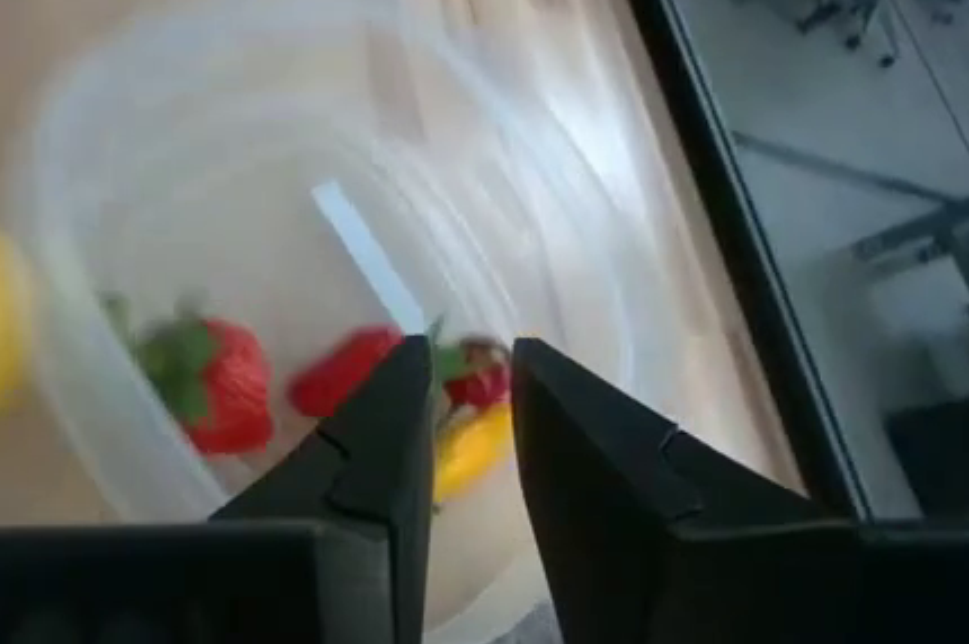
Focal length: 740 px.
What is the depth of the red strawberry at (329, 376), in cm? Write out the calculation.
Physical span ≈ 3.2 cm
Edges: (298, 410), (378, 325)
Span in pixels = sqrt((378 - 298)^2 + (410 - 325)^2) = 117 px
Depth = focal length * physical span / span in pixels = 740 * 3.2 / 117 = 20.2 cm
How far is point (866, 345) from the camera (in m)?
2.504
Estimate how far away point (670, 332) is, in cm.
32.8
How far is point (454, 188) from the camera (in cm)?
27.6
